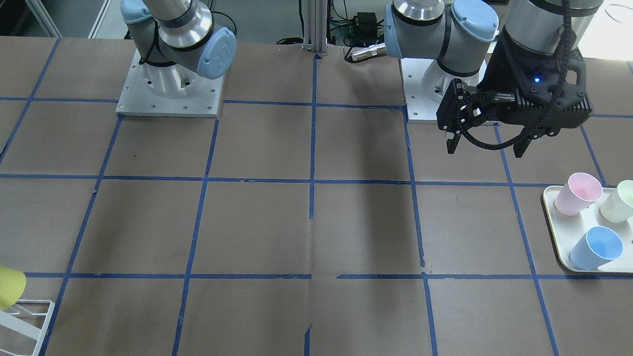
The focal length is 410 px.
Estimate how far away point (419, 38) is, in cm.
93.2
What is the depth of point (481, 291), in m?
0.856
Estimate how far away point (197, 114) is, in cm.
104.7
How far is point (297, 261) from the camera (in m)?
0.867
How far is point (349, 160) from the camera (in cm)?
100.9
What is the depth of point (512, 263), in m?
0.893
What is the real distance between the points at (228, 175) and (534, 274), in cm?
71.7
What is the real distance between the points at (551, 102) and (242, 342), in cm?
65.6
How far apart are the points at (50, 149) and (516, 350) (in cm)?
113.6
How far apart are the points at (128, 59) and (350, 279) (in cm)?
88.0
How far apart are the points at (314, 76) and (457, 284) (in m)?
0.685
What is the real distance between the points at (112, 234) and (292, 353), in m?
0.466
